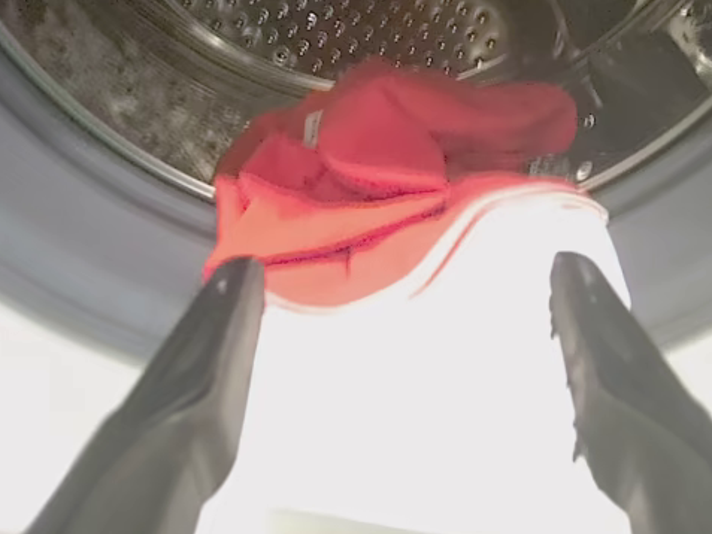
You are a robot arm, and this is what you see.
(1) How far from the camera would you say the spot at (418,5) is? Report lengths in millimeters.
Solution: approx. 487 mm
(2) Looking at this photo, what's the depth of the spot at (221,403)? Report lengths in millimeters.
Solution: approx. 87 mm
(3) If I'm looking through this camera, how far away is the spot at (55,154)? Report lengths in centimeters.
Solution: approx. 25.1 cm
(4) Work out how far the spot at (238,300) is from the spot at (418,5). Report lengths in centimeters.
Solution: approx. 43.2 cm
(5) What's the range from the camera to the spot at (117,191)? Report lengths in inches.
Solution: approx. 10.4 in
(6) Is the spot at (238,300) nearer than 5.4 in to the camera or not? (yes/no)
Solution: yes
